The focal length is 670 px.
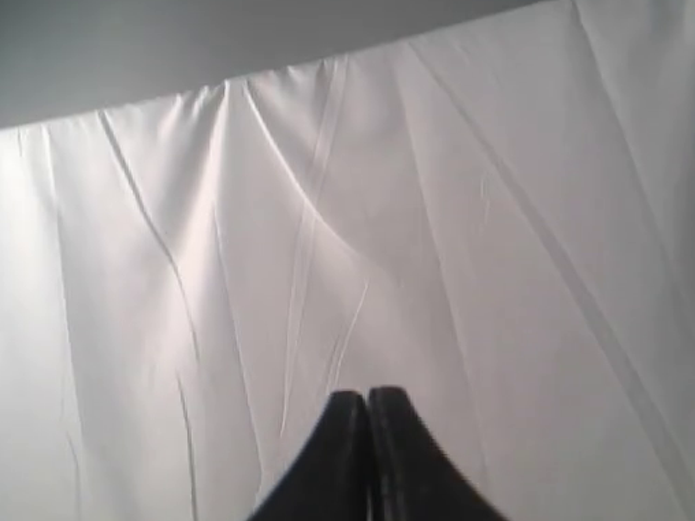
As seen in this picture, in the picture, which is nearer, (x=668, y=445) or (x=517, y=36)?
(x=668, y=445)

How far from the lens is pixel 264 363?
876mm

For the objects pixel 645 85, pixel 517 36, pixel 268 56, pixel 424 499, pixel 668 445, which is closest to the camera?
pixel 424 499

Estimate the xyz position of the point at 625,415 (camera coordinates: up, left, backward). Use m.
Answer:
(-0.175, -0.315, -0.763)

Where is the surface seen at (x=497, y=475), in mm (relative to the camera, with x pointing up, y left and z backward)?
(-246, -172, -774)

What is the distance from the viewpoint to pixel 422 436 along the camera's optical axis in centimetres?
9.7

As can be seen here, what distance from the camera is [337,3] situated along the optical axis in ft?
3.325

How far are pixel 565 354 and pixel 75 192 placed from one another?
748 millimetres

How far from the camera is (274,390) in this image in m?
0.862

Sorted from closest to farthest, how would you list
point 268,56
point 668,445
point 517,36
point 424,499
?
1. point 424,499
2. point 668,445
3. point 517,36
4. point 268,56

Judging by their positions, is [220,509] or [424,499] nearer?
[424,499]

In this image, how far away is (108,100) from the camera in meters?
1.092

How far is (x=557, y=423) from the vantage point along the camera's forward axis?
2.542 feet

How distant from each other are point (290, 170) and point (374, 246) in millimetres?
173

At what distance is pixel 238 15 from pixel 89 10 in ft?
0.902

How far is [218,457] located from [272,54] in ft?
1.934

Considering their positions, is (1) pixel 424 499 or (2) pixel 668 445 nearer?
(1) pixel 424 499

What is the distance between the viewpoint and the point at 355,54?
3.208ft

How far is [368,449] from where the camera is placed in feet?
0.323

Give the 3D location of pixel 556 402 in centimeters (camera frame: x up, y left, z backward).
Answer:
(-16.5, -24.2, -78.1)

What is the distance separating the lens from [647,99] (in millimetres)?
837

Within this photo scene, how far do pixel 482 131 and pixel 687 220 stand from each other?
274mm

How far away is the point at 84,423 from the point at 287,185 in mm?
426
